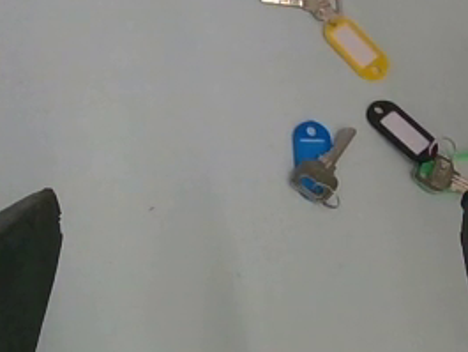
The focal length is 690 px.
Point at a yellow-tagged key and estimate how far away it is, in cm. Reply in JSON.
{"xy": [343, 34], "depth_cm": 42.9}
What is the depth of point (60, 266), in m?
0.33
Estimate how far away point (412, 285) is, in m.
0.37
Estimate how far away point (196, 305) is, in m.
0.34
